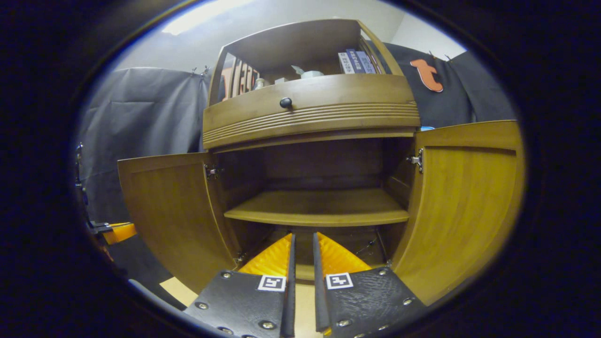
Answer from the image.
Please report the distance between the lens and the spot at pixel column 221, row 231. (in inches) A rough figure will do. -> about 16 in
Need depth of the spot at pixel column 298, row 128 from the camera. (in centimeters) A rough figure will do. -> about 28 cm
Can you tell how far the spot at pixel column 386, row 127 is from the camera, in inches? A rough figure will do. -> about 10 in
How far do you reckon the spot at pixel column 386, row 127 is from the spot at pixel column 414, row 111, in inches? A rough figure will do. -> about 3 in
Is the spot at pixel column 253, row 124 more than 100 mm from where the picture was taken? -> yep
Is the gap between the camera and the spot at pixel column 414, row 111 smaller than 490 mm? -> yep
